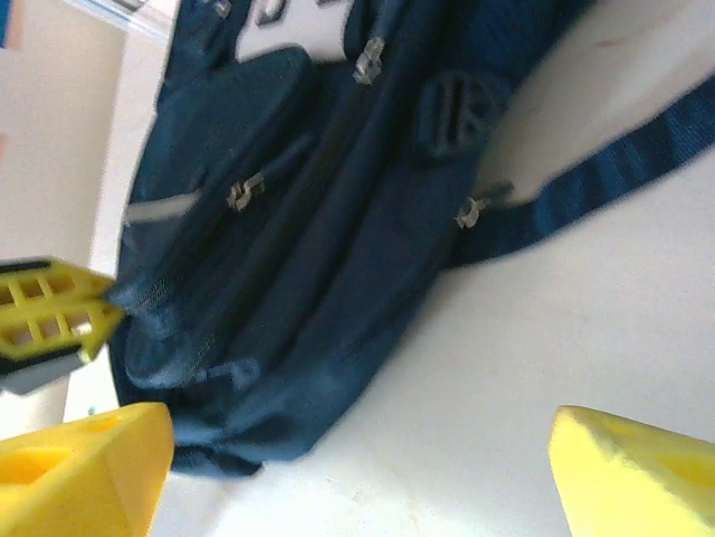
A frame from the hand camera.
The estimated distance from the surface at (93, 191) to the dark strap at pixel (603, 185) is 70.1cm.
The estimated distance from the surface at (324, 241) to the surface at (160, 373) is 10.0cm.
The estimated distance from the surface at (559, 450) to the surface at (150, 361) is 18.9cm.
The estimated distance from the surface at (684, 79) to the surface at (396, 269) is 13.6cm.
In camera coordinates, the surface at (160, 373) has a depth of 20.7cm.
The estimated depth of the dark strap at pixel (603, 185) from the camera is 18.6cm.
The distance between the lens and the surface at (150, 361) is 21.4cm.
The camera is separated from the surface at (559, 450) by 9.1cm.
